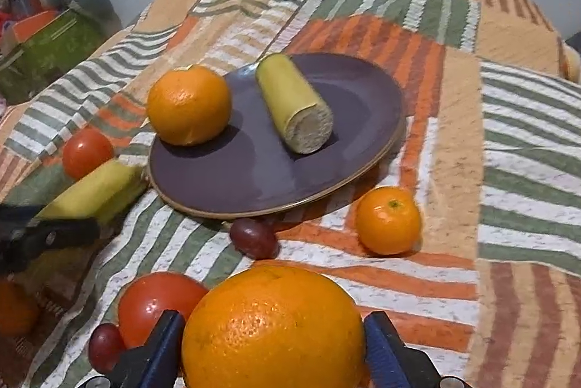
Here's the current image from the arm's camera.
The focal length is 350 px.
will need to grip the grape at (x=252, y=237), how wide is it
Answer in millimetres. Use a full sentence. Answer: The grape at (x=252, y=237) measures 19 millimetres across.
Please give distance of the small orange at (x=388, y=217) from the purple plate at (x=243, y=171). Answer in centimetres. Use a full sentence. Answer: In the real scene, the small orange at (x=388, y=217) and the purple plate at (x=243, y=171) are separated by 11.2 centimetres, point to point.
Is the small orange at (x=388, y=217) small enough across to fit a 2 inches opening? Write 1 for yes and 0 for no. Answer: 1
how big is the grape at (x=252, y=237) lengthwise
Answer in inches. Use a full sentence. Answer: The maximum extent of the grape at (x=252, y=237) is roughly 1.1 inches.
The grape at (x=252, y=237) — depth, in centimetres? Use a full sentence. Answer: The distance between the lens and the grape at (x=252, y=237) is 17.9 centimetres.
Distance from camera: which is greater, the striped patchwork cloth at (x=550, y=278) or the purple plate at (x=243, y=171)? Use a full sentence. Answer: Between the purple plate at (x=243, y=171) and the striped patchwork cloth at (x=550, y=278), the one that lies farther from the camera is the purple plate.
